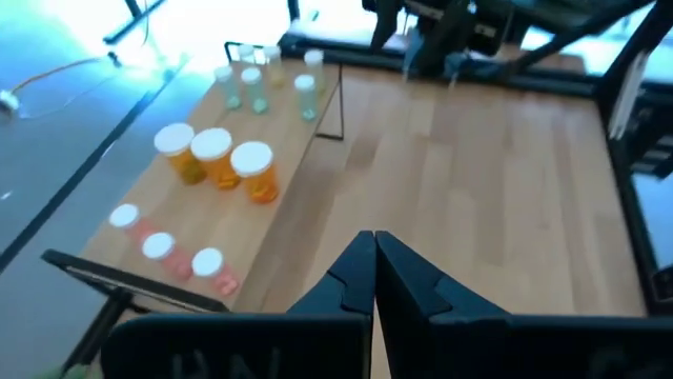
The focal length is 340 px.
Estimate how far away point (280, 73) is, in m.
0.527
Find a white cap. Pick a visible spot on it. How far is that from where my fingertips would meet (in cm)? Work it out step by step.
Where the fingertips would meet: pixel (370, 252), depth ≈ 11.0 cm
White cap: pixel (253, 154), depth ≈ 37.3 cm
Forward = object depth − fingertip depth = 37.3 − 11.0 = 26.3 cm
Right of the fingertips ≈ -10.4 cm
Down from the fingertips ≈ -6.2 cm
Total distance = √(forward² + right² + down²) = √(26.3² + (-10.4)² + (-6.2)²) = 29.0 cm
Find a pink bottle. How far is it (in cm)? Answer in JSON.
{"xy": [211, 268], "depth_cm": 29.9}
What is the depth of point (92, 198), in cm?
159.6
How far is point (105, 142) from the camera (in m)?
1.830
